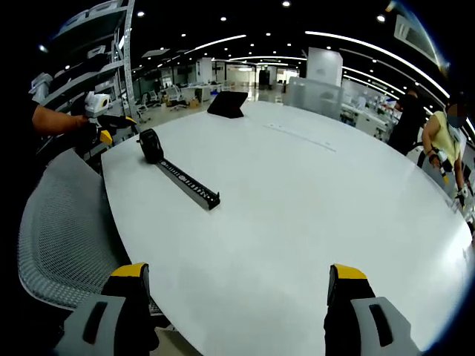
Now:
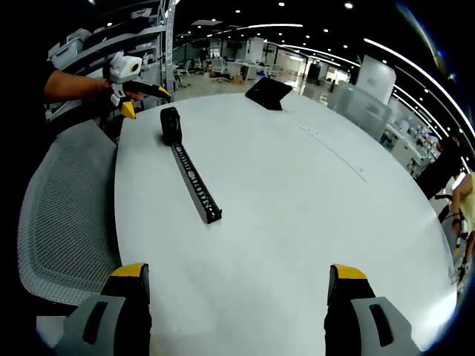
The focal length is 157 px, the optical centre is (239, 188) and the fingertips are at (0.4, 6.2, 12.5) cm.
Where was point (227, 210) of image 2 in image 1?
[222, 196]
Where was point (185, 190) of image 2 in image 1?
[180, 191]
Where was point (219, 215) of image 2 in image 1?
[217, 199]
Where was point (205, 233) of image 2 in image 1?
[207, 218]
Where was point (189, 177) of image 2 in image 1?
[181, 180]
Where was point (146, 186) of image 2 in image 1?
[141, 197]
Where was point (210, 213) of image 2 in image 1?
[209, 200]
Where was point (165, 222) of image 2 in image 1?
[167, 219]
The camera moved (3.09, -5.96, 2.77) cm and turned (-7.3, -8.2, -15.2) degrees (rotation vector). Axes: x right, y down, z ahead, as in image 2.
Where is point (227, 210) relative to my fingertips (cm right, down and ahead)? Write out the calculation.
Same point in image 1: (222, 196)
Lens distortion: small
Corrected for the turn = (222, 196) rotated by (7.3, 8.2, 15.2) degrees = (245, 174)
Disparity in y = 174 − 210 = -36 px
Pixels from centre = 174 − 188 = -14 px
Depth = (focal length × move down − pixels from centre × move ahead) / disparity = (157 × (-5.96) − (-14) × 2.77) / (-36) = (-935.72 − (-38.78)) / (-36) = -896.94 / (-36) = 24.9 cm
Right of the camera = (x − centre x) × depth / focal length = (227 − 239) × 24.9 / 157 = -1.9 cm
Down from the camera = (y − centre y) × depth / focal length = (210 − 188) × 24.9 / 157 = 3.5 cm
Offset = (right, down, depth) − fingertips = (-1.9, 3.5, 24.9) − (0.4, 6.2, 12.5) = (-2.3, -2.7, 12.4) cm
Would the fingertips close on that exact spot? no
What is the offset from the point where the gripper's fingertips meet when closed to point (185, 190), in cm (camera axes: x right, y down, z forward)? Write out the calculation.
Same point in image 1: (180, 191)
Lens distortion: small
Corrected for the turn = (180, 191) rotated by (7.3, 8.2, 15.2) degrees = (208, 159)
Disparity in y = 159 − 190 = -31 px
Pixels from centre = 159 − 188 = -29 px
Depth = (focal length × move down − pixels from centre × move ahead) / disparity = (157 × (-5.96) − (-29) × 2.77) / (-31) = (-935.72 − (-80.33)) / (-31) = -855.39 / (-31) = 27.6 cm
Right of the camera ≈ -9.8 cm
Down from the camera ≈ 0.5 cm
Offset = (right, down, depth) − fingertips = (-9.8, 0.5, 27.6) − (0.4, 6.2, 12.5) = (-10.2, -5.7, 15.1) cm
Would the fingertips close on that exact spot? no
